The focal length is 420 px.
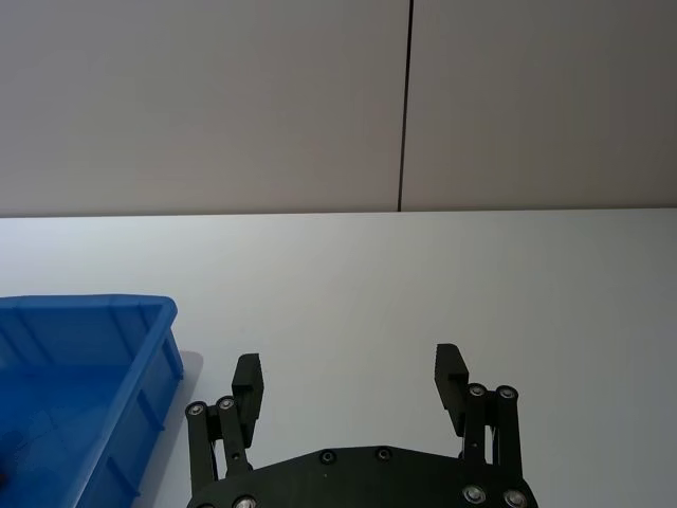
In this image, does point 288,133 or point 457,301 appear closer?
point 457,301

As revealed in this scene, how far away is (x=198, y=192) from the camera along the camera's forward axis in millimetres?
561

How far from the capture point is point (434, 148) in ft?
1.68

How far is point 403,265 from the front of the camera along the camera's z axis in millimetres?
465

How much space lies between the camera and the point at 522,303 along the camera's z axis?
41.0cm

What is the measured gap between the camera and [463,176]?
0.53 metres

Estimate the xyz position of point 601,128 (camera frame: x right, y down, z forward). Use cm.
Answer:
(31.4, -14.9, 48.9)

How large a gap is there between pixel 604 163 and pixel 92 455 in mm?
593

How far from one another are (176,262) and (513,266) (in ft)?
1.25

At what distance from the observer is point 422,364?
0.35 meters

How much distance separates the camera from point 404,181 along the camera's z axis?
53.9cm

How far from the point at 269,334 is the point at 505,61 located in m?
0.38

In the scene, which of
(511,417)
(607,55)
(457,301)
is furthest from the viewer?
(607,55)

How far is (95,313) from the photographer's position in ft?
1.07

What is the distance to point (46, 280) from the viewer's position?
46.3 centimetres

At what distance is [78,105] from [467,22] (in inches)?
17.95

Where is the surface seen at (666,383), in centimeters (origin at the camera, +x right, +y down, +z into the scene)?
(26.4, 10.3, 33.0)

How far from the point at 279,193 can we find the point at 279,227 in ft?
0.17

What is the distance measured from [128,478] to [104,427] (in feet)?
0.14

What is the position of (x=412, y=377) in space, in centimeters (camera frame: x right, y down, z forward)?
(6.2, 10.1, 34.4)

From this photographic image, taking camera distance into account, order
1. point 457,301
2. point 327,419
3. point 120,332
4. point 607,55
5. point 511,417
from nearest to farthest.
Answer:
point 511,417 → point 327,419 → point 120,332 → point 457,301 → point 607,55

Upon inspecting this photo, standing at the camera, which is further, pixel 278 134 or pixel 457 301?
pixel 278 134

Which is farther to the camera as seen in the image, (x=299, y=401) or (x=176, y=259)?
(x=176, y=259)
